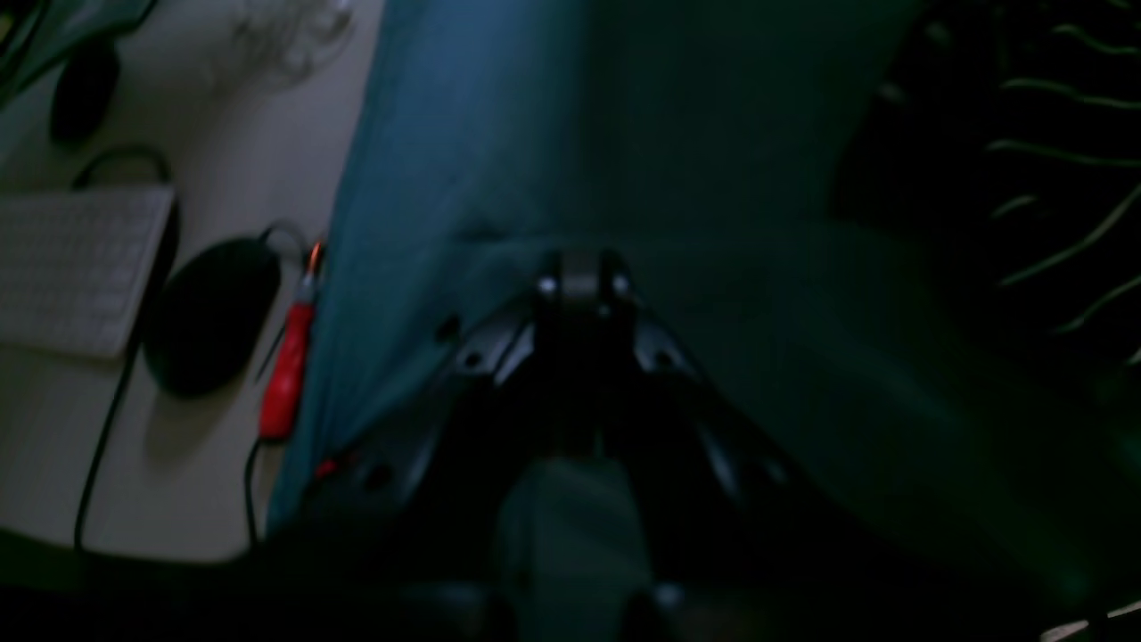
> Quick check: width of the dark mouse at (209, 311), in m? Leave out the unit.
0.07
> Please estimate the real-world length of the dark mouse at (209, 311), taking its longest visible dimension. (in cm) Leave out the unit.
11
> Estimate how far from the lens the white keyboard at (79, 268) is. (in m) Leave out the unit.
0.36
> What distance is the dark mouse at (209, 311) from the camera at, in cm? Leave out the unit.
30
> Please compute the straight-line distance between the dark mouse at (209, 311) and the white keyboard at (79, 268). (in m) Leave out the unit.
0.16
